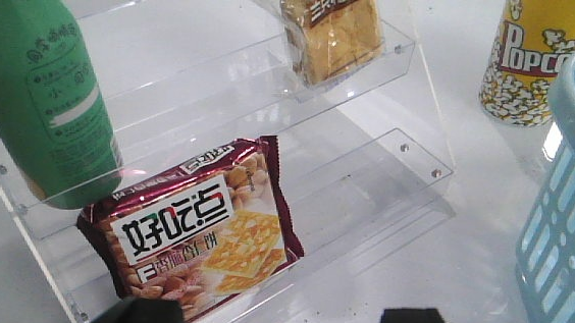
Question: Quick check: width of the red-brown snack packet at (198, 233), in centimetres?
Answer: Somewhere near 13.6cm.

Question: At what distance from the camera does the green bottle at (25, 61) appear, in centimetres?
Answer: Looks like 26.3cm.

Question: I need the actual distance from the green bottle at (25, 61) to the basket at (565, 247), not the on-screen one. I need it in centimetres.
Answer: Roughly 35.2cm in a straight line.

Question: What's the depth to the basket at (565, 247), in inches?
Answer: I'd estimate 13.6in.

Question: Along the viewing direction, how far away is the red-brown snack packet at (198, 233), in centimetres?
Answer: It's roughly 34.7cm from the lens.

